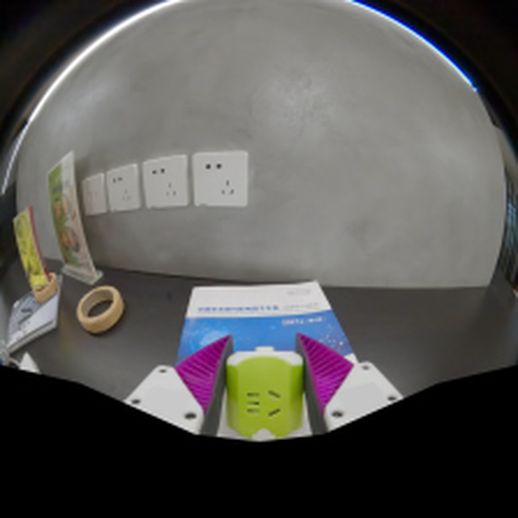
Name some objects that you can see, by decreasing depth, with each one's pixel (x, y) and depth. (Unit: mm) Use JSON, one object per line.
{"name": "white wall socket", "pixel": [123, 183], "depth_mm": 301}
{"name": "white wall socket", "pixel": [165, 179], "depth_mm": 296}
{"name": "white wall socket", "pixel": [220, 179], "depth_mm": 292}
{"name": "blue and white book", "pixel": [262, 315], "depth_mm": 277}
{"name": "beige tape roll", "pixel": [116, 308], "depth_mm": 263}

